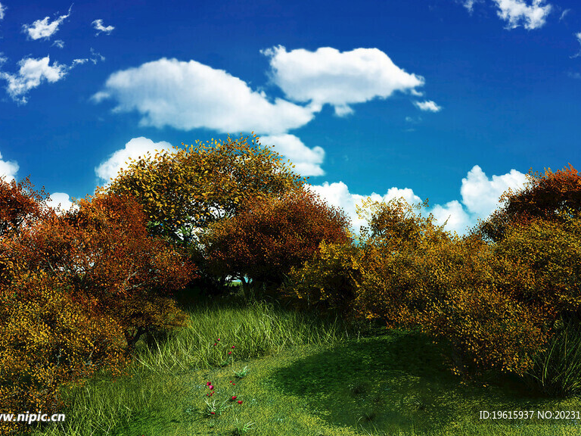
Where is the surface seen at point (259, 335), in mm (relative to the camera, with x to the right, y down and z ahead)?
(-737, 2765, 10371)

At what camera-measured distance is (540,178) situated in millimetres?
17059

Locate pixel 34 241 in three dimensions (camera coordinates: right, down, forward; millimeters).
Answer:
(-5535, 500, 9568)

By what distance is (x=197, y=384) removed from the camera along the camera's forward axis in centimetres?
866

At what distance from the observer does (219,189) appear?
17.4 m

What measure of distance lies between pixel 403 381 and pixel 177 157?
13.1 meters

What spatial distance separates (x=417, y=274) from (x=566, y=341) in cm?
250

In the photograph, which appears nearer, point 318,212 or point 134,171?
point 318,212

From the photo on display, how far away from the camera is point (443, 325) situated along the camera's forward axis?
6917 mm

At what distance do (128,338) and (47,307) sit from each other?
11.1 ft

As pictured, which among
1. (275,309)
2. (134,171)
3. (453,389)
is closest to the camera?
(453,389)

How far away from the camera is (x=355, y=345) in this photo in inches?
388

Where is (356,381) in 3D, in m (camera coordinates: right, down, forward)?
(1.19, 2.95, 7.94)

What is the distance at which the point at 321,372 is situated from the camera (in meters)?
8.53

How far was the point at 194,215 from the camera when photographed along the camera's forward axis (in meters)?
17.6

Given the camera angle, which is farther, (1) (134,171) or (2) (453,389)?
(1) (134,171)

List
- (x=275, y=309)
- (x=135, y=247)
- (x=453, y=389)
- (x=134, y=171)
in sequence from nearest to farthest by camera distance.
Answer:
(x=453, y=389) < (x=135, y=247) < (x=275, y=309) < (x=134, y=171)

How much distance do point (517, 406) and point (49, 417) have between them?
765cm

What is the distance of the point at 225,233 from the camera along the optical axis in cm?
1464

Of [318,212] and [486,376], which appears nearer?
[486,376]

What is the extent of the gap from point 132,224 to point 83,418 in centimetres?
552

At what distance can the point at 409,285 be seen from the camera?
318 inches

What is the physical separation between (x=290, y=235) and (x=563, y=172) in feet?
35.9
